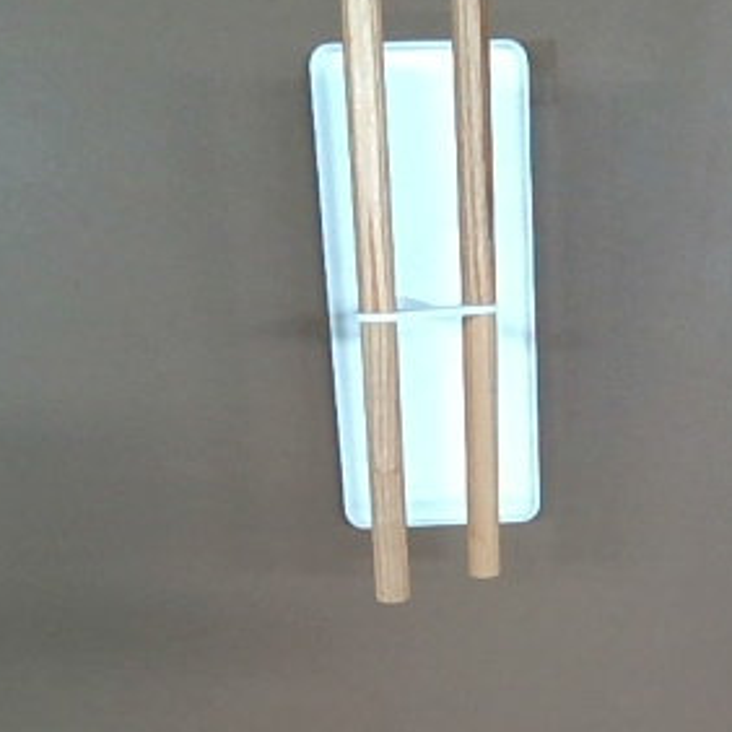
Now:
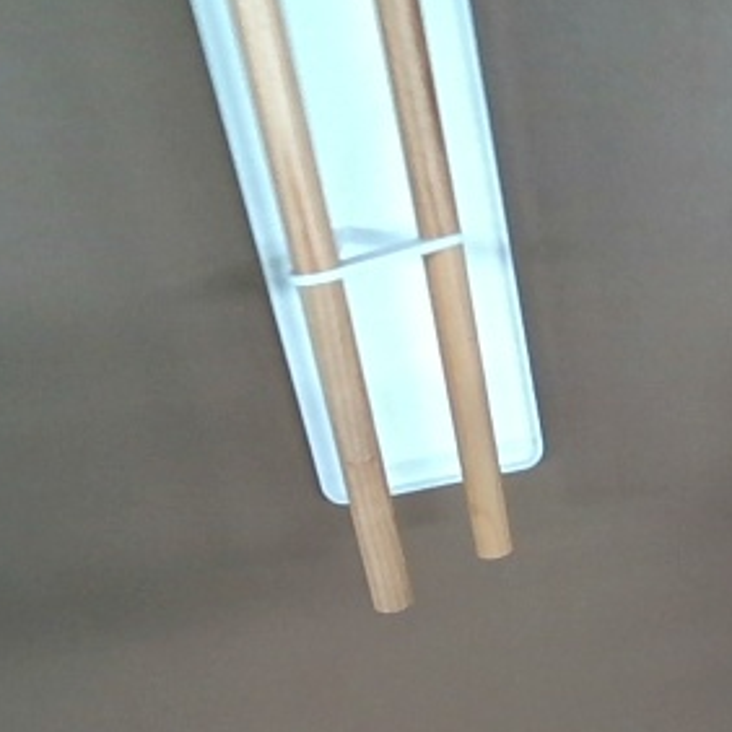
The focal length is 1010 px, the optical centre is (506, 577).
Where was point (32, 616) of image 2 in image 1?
[73, 586]
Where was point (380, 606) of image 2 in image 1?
[381, 595]
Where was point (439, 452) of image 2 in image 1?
[449, 496]
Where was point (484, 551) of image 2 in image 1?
[476, 571]
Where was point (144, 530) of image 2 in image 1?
[185, 525]
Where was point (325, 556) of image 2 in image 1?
[337, 573]
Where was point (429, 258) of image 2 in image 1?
[467, 319]
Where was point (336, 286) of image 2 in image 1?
[390, 327]
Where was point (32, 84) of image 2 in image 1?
[171, 147]
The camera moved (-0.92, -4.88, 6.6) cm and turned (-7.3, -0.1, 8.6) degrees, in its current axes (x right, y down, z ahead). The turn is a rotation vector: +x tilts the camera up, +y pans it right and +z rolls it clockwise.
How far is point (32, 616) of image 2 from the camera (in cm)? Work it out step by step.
Same point in image 1: (73, 586)
Lens distortion: small
Without the rotation = (73, 586) rotated by (7.3, 0.1, -8.6) degrees = (70, 522)
Shift in y = 522 - 616 = -94 px
Pixels from centre = 522 - 577 = -55 px
Depth = (focal length * move down - pixels from centre * move ahead) / shift = (1010 * (-4.88) - (-55) * 6.6) / (-94) = (-4928.8 - (-363)) / (-94) = -4565.8 / (-94) = 48.6 cm
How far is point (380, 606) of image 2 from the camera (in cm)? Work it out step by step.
Same point in image 1: (381, 595)
Lens distortion: small
Without the rotation = (381, 595) rotated by (7.3, 0.1, -8.6) degrees = (377, 485)
Shift in y = 485 - 606 = -121 px
Pixels from centre = 485 - 577 = -92 px
Depth = (focal length * move down - pixels from centre * move ahead) / shift = (1010 * (-4.88) - (-92) * 6.6) / (-121) = (-4928.8 - (-607.2)) / (-121) = -4321.6 / (-121) = 35.7 cm
